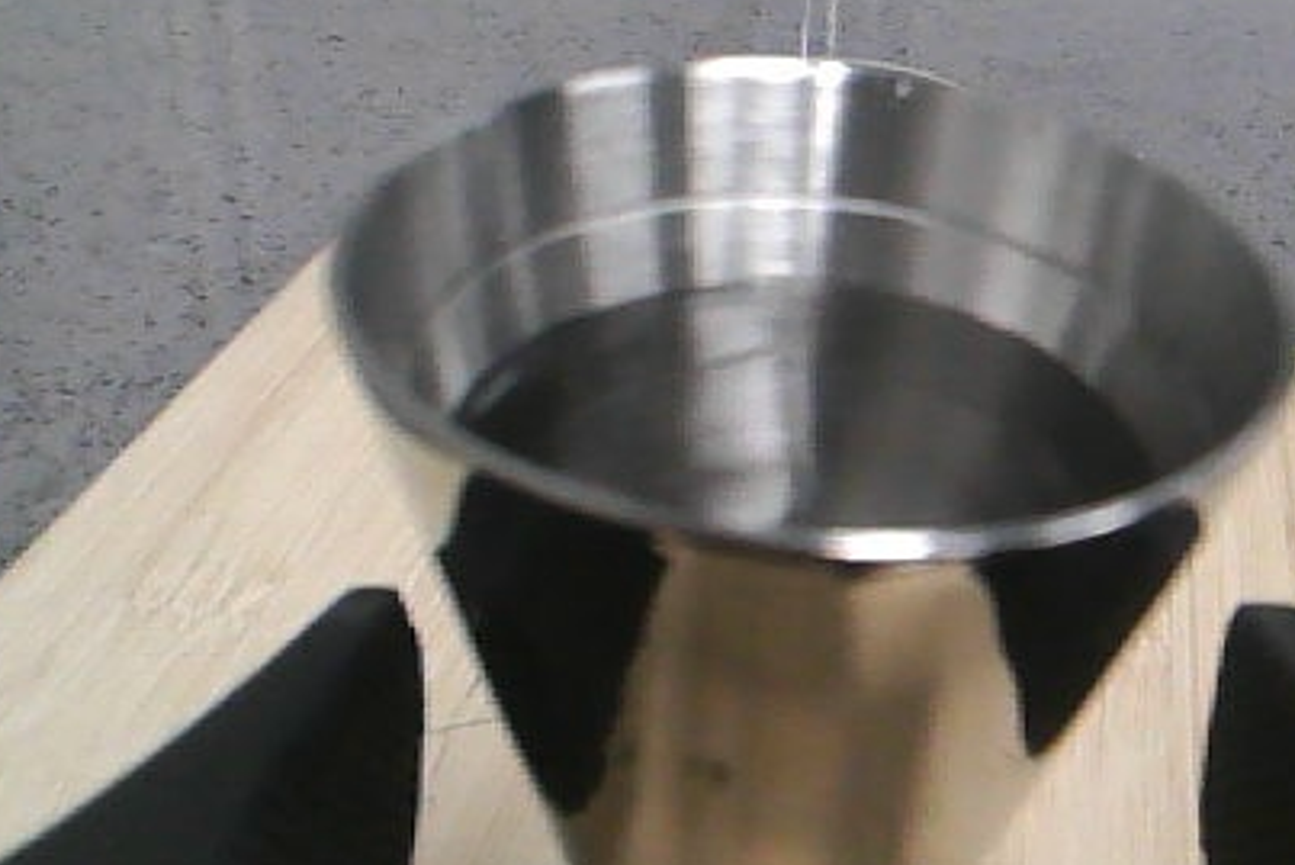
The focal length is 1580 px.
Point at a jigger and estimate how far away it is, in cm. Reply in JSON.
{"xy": [814, 397], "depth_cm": 12.7}
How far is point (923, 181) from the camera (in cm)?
13.1
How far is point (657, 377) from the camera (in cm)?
12.6
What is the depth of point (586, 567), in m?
0.082
